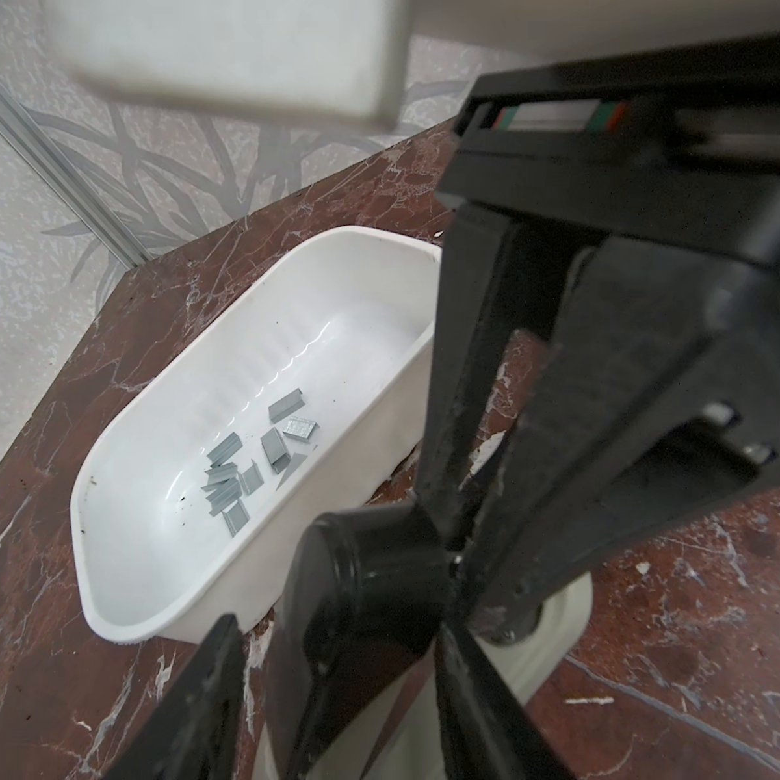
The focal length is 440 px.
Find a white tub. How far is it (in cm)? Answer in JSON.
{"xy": [328, 329], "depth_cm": 34.3}
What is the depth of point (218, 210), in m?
0.694
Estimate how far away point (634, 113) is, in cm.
6.8
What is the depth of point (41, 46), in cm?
56.0
